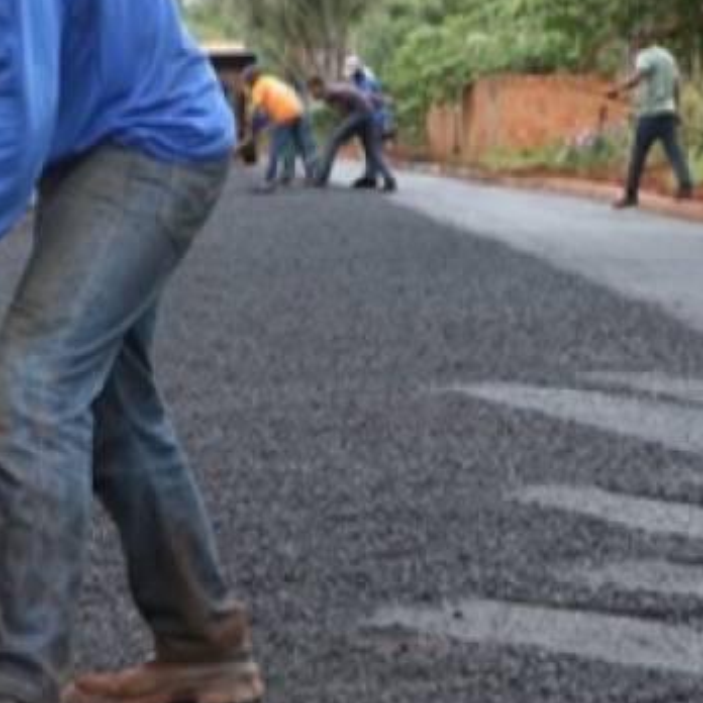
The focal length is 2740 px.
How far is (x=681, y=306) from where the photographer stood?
42.8 ft

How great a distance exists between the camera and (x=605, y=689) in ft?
16.3

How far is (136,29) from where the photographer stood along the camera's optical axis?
4.32 metres

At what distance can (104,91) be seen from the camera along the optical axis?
14.2 feet

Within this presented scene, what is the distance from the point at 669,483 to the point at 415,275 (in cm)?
716

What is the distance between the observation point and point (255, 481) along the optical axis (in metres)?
7.42

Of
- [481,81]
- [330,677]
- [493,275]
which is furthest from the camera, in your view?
[481,81]

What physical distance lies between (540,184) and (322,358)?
2680 cm

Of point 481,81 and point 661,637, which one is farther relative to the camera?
point 481,81

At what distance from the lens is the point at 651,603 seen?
5785mm

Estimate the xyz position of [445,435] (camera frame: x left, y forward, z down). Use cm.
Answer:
(-28, 830, 25)

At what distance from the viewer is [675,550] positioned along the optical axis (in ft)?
21.0

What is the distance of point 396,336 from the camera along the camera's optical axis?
11.3 metres

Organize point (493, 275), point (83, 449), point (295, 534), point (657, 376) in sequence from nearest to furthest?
1. point (83, 449)
2. point (295, 534)
3. point (657, 376)
4. point (493, 275)

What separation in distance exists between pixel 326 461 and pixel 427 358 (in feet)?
8.90

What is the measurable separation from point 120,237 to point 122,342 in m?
0.33

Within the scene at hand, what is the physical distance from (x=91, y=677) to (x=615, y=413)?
13.8ft

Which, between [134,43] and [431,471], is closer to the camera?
[134,43]

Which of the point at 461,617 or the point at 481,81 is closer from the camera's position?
the point at 461,617

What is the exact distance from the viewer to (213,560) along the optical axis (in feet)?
16.0

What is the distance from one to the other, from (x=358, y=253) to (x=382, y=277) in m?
2.18

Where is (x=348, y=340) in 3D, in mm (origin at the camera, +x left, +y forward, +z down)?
(12, 11136, -45)

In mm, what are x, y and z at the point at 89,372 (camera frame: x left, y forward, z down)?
(413, 4326, 33)
